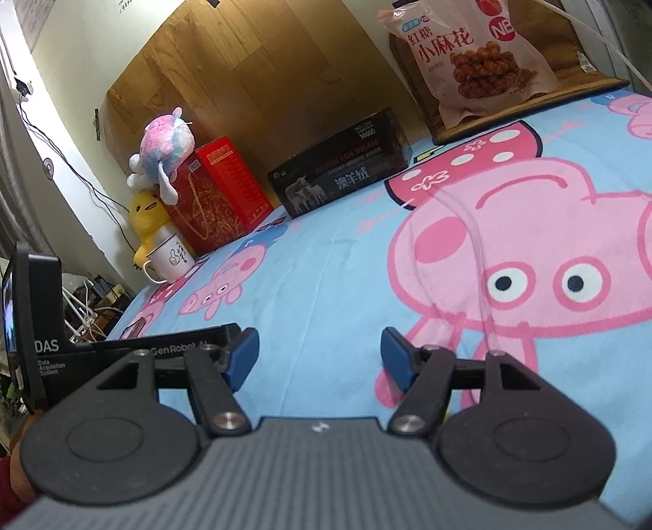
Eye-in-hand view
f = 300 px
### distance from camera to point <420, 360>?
Its depth is about 9cm.

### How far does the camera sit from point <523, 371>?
7cm, roughly.

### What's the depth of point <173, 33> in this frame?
The depth is 49cm.

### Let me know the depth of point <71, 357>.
12cm from the camera.

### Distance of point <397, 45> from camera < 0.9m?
Yes.

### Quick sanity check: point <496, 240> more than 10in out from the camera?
No.

